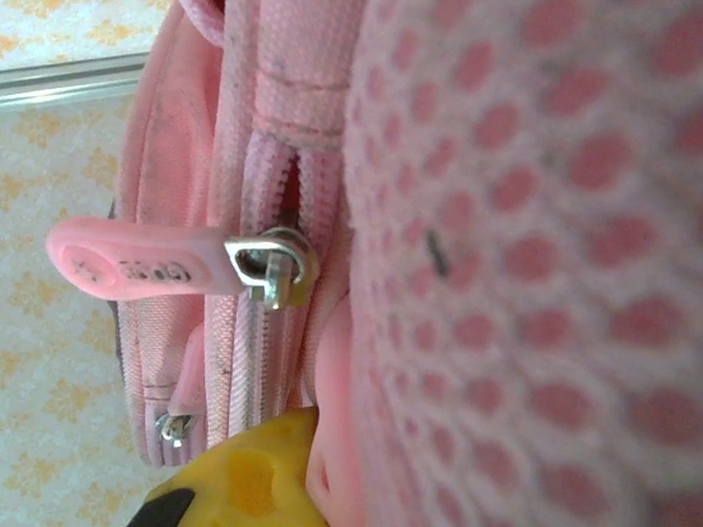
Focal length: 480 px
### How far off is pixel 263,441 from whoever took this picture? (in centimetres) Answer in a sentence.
That's 7.6 cm.

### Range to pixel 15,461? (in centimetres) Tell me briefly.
Approximately 58.9 cm.

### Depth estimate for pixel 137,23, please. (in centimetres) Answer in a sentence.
That's 57.2 cm.

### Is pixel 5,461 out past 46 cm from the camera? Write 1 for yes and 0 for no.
1

